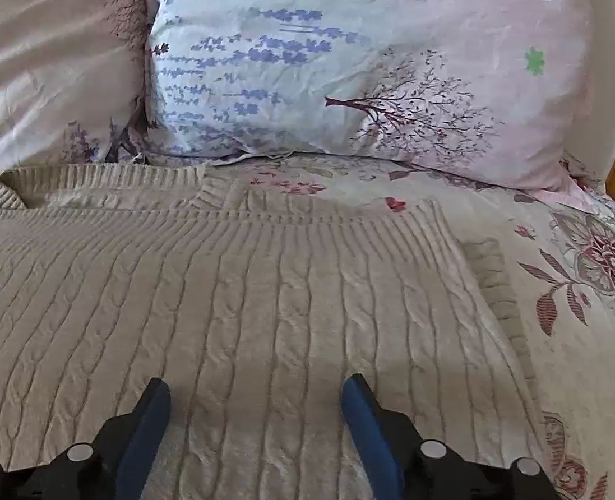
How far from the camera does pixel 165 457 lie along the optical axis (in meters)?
0.087

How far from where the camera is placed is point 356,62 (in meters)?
0.215

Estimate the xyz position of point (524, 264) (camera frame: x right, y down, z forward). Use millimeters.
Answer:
(161, 5, 219)

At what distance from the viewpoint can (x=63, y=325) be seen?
0.391 ft

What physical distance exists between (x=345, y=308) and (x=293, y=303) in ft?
0.072

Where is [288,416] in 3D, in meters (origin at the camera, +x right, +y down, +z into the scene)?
(-0.005, 0.055, 0.105)

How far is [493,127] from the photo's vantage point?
0.777 feet

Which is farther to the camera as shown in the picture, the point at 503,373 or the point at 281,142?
the point at 281,142

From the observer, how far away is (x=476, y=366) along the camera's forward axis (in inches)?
4.91

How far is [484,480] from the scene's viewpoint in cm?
6.2

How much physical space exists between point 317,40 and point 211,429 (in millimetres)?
234

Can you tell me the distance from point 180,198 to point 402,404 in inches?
7.41

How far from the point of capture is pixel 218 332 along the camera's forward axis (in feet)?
0.423

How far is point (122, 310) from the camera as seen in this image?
0.431 feet

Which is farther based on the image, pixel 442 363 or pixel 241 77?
pixel 241 77

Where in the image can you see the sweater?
(202, 295)

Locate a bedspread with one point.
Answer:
(605, 379)

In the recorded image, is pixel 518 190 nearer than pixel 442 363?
No

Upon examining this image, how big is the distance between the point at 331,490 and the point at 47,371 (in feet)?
0.376
